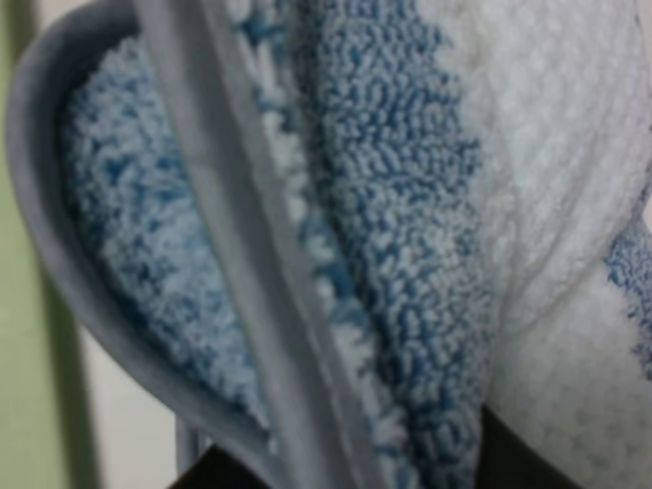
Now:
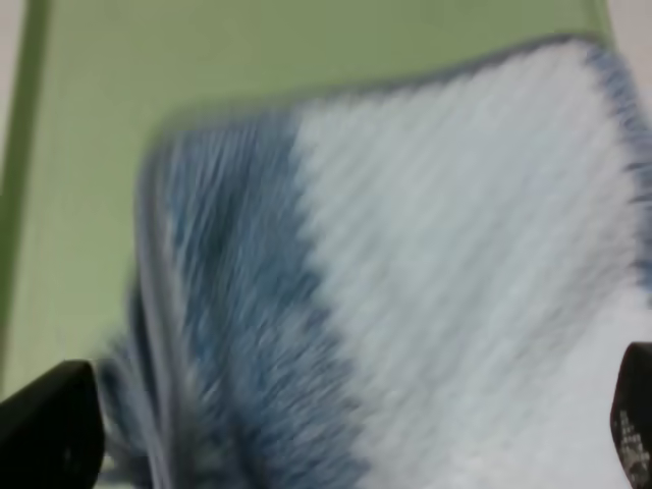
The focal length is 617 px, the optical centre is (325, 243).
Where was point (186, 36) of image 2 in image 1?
out of view
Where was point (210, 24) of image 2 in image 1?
out of view
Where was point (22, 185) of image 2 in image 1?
out of view
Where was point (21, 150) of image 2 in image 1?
out of view
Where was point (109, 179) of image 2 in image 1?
out of view
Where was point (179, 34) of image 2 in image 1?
out of view
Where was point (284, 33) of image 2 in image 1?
out of view
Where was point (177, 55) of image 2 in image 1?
out of view
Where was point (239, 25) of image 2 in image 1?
out of view
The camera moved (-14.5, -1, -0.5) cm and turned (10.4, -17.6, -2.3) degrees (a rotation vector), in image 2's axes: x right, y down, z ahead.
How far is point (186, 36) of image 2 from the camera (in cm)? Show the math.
Same point in image 1: out of view, so can't triangulate
Depth by eye ≈ 32.5 cm
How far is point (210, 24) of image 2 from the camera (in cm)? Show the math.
Same point in image 1: out of view, so can't triangulate
Depth by eye ≈ 32.4 cm
